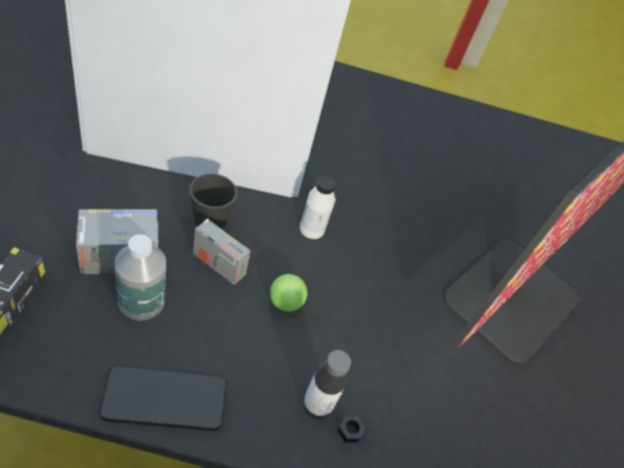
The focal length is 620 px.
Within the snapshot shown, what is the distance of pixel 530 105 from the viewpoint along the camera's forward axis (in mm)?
2682

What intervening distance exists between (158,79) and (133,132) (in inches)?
5.08

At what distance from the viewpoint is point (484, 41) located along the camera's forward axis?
2.673m

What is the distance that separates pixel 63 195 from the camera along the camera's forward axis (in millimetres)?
1023

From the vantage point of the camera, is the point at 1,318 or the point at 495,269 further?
the point at 495,269

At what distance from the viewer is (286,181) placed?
1.094 meters

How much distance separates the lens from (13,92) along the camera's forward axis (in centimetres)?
114.9

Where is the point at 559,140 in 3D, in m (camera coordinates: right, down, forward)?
(0.556, -0.210, 1.393)

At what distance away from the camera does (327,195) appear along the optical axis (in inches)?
39.33

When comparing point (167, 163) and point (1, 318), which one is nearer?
point (1, 318)

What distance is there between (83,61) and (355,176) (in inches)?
20.58

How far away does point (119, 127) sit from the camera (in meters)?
1.037

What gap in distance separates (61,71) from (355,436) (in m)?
0.893

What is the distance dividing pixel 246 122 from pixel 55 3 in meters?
0.656

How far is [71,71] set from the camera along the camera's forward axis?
3.992 feet

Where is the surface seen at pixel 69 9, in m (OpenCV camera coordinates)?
(-0.347, -0.322, 0.879)

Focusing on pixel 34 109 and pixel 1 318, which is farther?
pixel 34 109
